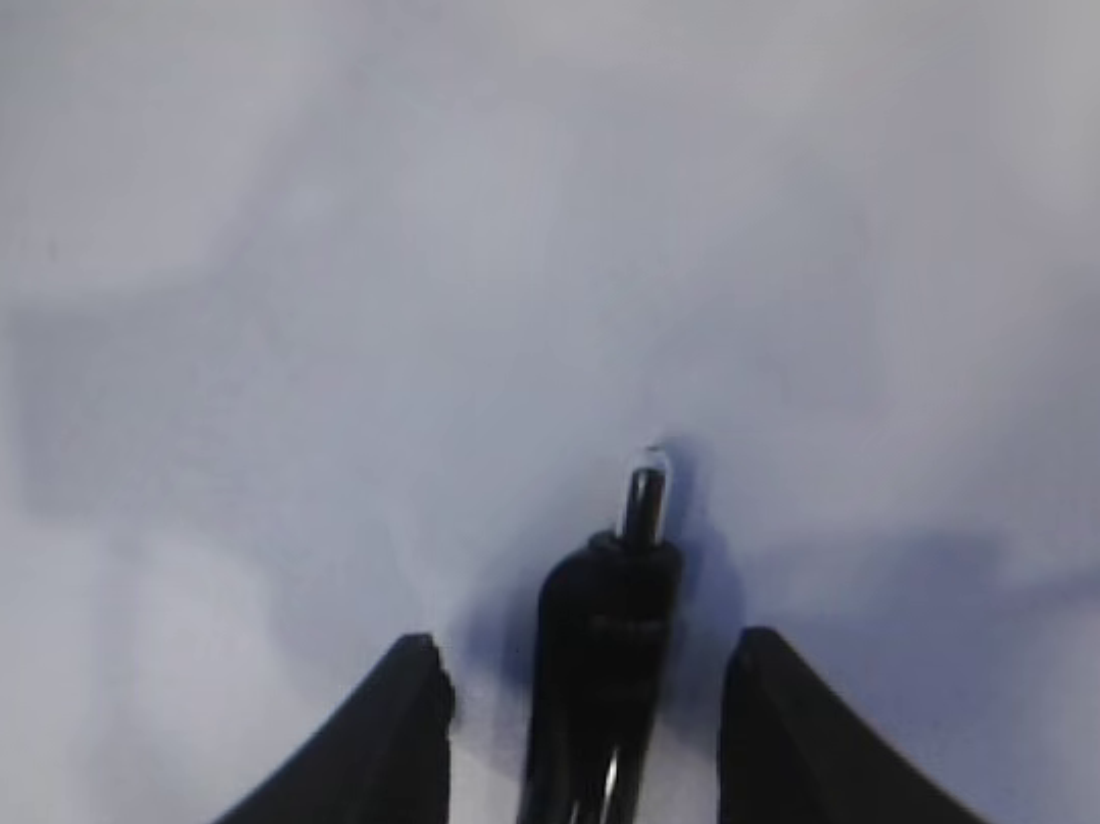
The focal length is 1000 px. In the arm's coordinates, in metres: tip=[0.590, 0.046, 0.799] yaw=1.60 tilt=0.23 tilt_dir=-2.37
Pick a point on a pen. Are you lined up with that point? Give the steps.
Pen: at (603, 763)
Spot straight below the gripper: (578, 660)
Offset right in the picture: about 0.004 m
Offset up in the picture: about -0.009 m
Picture right, in the arm's axes = (cos(yaw), sin(yaw)) = (cos(1.60), sin(1.60)) = (-0.029, 1.000)
Picture up, in the arm's axes = (-sin(yaw), cos(yaw)) = (-1.000, -0.029)
Move = offset right * picture right + offset up * picture up = 0.004 * (-0.029, 1.000) + (-0.009) * (-1.000, -0.029) = (0.009, 0.004) m
Goal = tip + move = (0.590, 0.046) + (0.009, 0.004) = (0.599, 0.050) m
Length of the move = sqrt(0.009^2 + 0.004^2) = 0.010 m
Lined up (within 0.02 m)? 0.010 < 0.02, so yes
